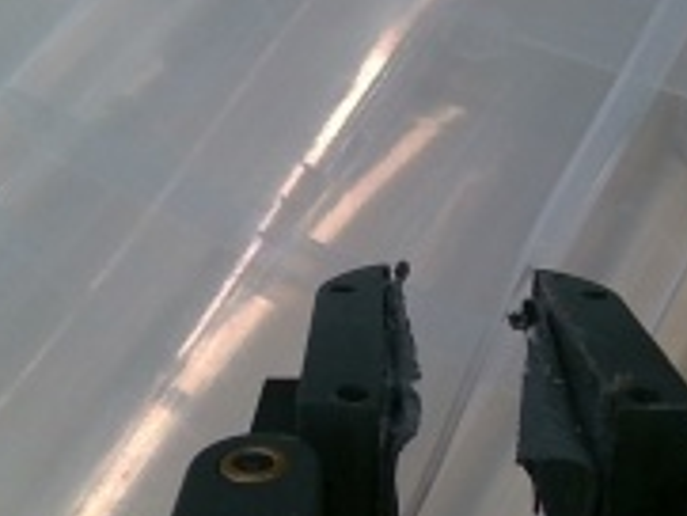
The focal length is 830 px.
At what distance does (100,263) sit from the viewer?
1.087ft

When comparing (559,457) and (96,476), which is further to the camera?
(96,476)

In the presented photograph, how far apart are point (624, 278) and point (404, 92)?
0.112 m

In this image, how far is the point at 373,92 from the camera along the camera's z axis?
0.329 m

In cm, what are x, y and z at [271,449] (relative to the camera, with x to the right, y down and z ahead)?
(-0.7, 1.8, 7.6)

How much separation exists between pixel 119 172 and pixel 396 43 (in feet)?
0.410

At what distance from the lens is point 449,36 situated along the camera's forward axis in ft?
1.104

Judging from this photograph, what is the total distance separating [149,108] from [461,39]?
0.133m

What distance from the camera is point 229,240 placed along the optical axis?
319 millimetres

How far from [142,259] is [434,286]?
11.7cm

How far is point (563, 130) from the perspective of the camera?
0.323 metres

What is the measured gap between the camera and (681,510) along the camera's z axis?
2.89 inches

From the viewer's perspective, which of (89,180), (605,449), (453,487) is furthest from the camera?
(89,180)

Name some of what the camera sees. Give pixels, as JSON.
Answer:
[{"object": "box", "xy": [537, 252]}]

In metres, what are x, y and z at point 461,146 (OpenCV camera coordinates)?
(0.046, -0.043, 0.320)

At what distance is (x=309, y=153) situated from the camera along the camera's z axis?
1.065 ft

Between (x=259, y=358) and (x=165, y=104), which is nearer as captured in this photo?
(x=259, y=358)

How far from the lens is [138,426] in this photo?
0.982 feet
